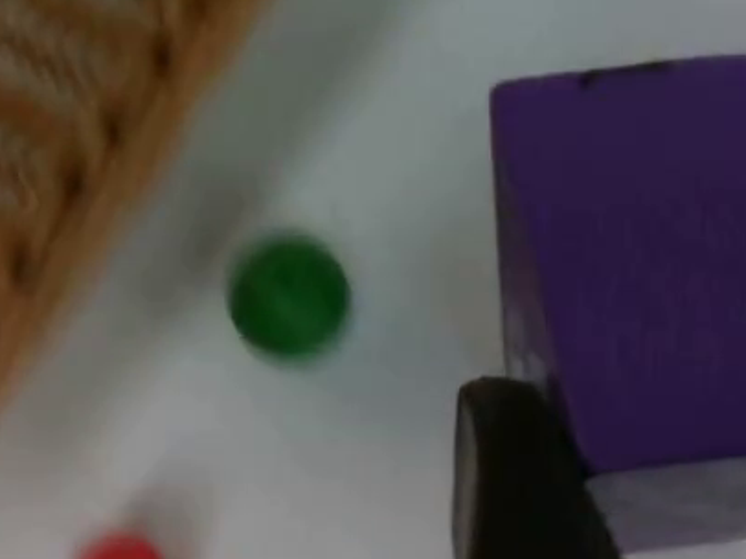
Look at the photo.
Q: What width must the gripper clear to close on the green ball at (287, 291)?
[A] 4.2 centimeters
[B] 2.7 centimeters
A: A
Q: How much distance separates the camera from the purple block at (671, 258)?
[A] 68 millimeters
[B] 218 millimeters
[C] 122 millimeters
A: C
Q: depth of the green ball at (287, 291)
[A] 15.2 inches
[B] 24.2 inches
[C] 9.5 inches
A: A
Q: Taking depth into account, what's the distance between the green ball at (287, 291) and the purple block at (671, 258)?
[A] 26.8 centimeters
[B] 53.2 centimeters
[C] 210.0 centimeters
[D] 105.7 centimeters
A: A
